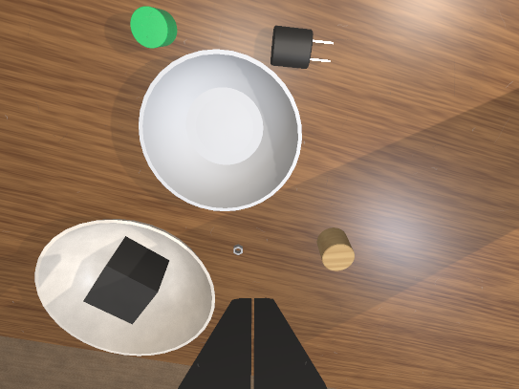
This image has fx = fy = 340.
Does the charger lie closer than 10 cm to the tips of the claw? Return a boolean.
false
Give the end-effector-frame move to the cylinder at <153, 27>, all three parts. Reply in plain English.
6.8 cm to the left, 9.9 cm up and 16.6 cm forward from the fingertips.
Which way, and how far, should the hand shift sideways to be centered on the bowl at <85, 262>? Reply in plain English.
Just about 17.7 cm to the left.
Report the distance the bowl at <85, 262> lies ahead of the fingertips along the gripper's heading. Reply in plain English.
About 18.7 cm.
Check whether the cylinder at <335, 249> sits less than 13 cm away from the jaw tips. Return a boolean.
false
